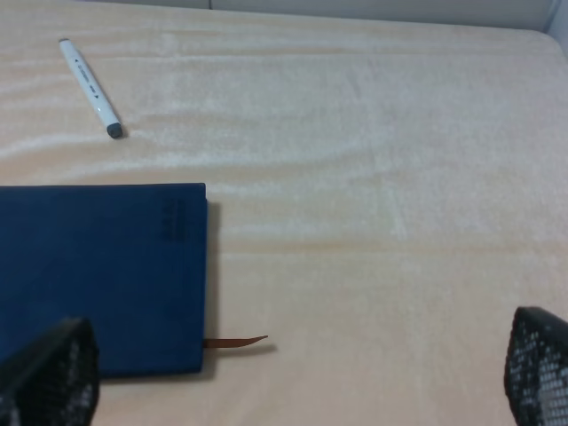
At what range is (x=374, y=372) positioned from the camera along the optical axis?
37.2 cm

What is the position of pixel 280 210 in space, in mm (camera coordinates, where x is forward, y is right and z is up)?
(454, -4, 2)

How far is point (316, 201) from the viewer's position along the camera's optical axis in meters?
0.463

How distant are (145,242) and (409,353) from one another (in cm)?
20.8

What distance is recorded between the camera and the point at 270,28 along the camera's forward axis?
61.5cm

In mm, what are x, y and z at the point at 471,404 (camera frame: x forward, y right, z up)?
(362, 123, -127)

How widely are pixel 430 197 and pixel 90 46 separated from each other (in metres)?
0.383

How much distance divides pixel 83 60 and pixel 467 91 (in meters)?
0.397

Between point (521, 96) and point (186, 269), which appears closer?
point (186, 269)

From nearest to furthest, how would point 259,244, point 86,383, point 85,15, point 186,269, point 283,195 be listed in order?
point 86,383 < point 186,269 < point 259,244 < point 283,195 < point 85,15

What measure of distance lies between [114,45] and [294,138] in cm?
22.9

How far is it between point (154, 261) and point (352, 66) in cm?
31.6

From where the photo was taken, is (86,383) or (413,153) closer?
(86,383)

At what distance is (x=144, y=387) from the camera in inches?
14.03

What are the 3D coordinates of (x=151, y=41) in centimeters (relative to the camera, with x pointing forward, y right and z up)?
(58.9, -14.6, 18.6)

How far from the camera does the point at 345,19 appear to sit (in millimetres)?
635

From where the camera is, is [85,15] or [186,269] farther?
[85,15]

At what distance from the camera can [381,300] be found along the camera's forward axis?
1.333 ft

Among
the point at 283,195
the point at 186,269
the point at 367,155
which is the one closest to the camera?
the point at 186,269

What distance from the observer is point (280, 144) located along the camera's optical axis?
50.3 cm

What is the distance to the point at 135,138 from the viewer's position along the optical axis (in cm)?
49.6

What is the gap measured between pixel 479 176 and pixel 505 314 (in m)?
0.140

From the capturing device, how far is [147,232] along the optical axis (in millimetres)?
411
